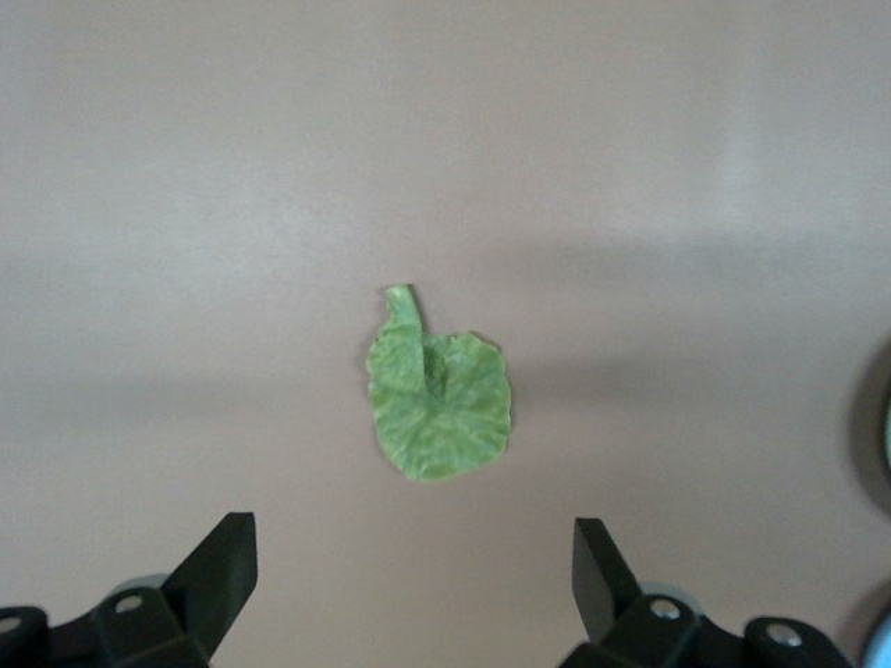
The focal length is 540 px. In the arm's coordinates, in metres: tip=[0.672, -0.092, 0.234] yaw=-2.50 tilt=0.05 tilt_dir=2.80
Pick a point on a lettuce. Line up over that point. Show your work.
Lettuce: pixel (437, 405)
Going straight down, the gripper lands at: (426, 384)
Offset right in the picture: about 0.008 m
Offset up in the picture: about -0.018 m
Picture right, in the arm's axes = (cos(yaw), sin(yaw)) = (cos(-2.50), sin(-2.50)) = (-0.801, -0.598)
Picture up, in the arm's axes = (-sin(yaw), cos(yaw)) = (0.598, -0.801)
Move = offset right * picture right + offset up * picture up = 0.008 * (-0.801, -0.598) + (-0.018) * (0.598, -0.801) = (-0.017, 0.010) m
New position = tip + move = (0.672, -0.092) + (-0.017, 0.010) = (0.655, -0.082) m
Distance to move = sqrt((-0.017)^2 + 0.010^2) = 0.01972 m
Lined up to begin with (within 0.02 m)? 0.01972 < 0.02, so yes
